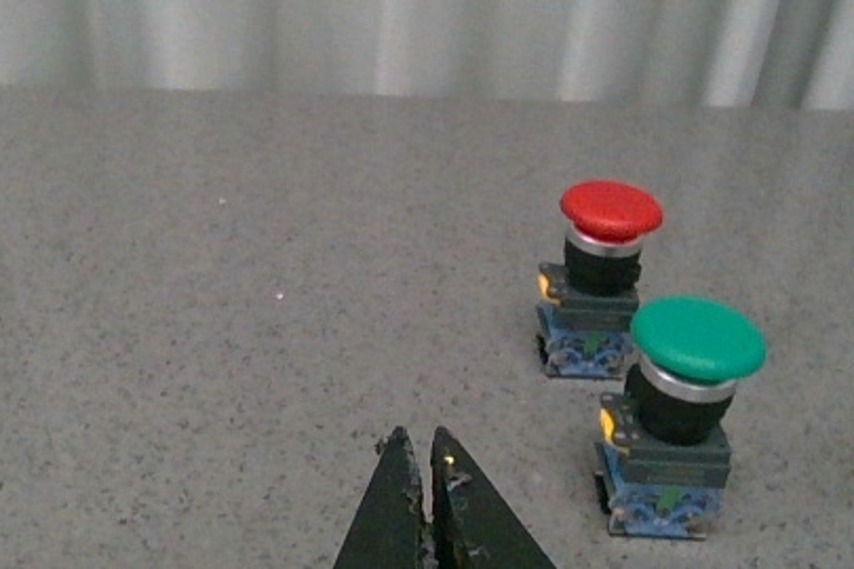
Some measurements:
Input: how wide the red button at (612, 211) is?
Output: about 35 mm
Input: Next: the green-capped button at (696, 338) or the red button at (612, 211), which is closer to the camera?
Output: the green-capped button
